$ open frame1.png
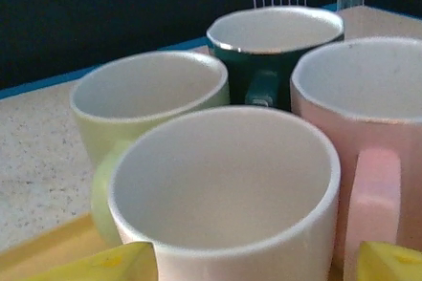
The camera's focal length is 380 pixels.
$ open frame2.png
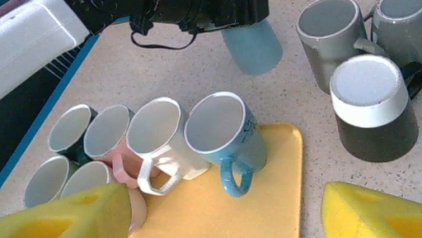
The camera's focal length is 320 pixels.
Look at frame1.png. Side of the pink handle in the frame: right.
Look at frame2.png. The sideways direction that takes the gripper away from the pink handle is right.
